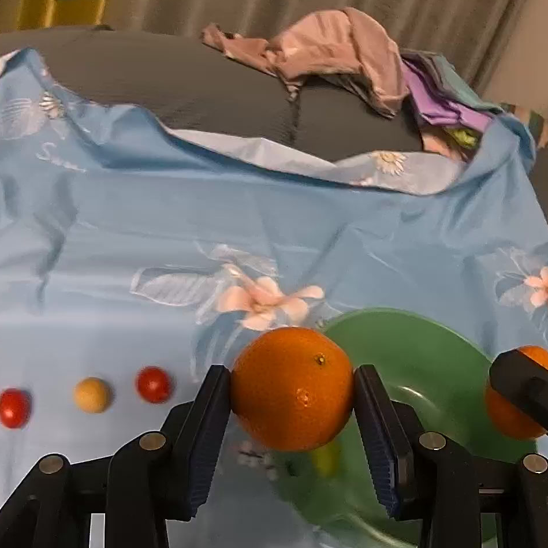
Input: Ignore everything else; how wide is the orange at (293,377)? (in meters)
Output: roughly 0.038 m
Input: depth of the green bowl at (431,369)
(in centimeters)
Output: Depth: 31.0 cm.
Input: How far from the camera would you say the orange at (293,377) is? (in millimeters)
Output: That's 103 mm.
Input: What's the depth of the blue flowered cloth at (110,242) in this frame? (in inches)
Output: Estimated at 13.7 in.
